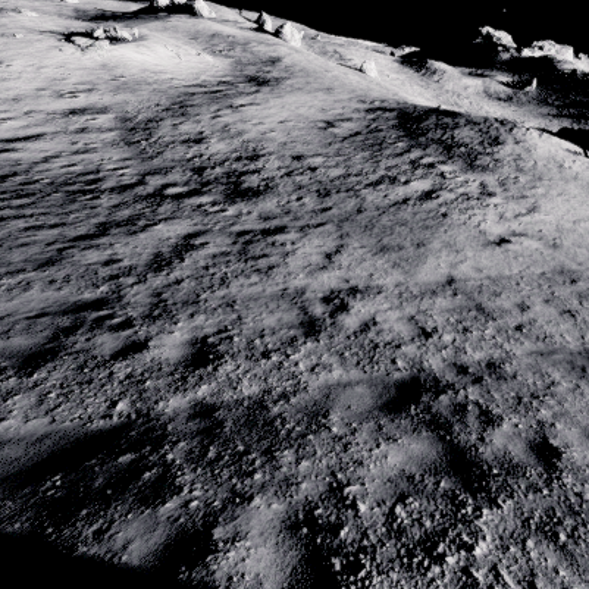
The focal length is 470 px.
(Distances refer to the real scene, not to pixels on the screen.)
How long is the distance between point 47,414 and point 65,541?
7.44ft

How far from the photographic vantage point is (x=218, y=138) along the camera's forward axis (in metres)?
25.2

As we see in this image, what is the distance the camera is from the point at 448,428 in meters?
5.61

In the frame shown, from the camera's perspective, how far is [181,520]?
389 centimetres

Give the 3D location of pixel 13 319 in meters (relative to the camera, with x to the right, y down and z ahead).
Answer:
(-4.45, 0.44, 7.99)

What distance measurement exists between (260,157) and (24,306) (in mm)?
15934

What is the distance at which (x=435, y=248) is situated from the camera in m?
13.5

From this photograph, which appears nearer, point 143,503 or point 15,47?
point 143,503

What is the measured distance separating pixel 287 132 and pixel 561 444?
81.2ft

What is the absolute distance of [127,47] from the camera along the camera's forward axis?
39.1 m

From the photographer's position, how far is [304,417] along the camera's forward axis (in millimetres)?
5674

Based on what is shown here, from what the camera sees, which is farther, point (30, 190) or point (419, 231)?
point (30, 190)

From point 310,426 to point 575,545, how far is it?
2.91 m

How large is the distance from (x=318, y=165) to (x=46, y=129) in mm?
12541

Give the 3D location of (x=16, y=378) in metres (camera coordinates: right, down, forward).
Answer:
(-3.51, 1.10, 6.31)

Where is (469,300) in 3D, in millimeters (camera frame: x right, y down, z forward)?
(4010, 146, 10417)

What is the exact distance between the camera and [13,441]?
516cm

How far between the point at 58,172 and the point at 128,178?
2.35 m

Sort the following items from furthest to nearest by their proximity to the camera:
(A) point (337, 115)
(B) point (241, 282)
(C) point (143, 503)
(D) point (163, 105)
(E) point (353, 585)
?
1. (A) point (337, 115)
2. (D) point (163, 105)
3. (B) point (241, 282)
4. (C) point (143, 503)
5. (E) point (353, 585)

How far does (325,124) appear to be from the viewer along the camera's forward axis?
2981cm

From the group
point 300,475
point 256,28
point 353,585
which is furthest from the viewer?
point 256,28

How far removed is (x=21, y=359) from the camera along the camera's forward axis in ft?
22.3

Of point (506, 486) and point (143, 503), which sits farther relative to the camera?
point (506, 486)
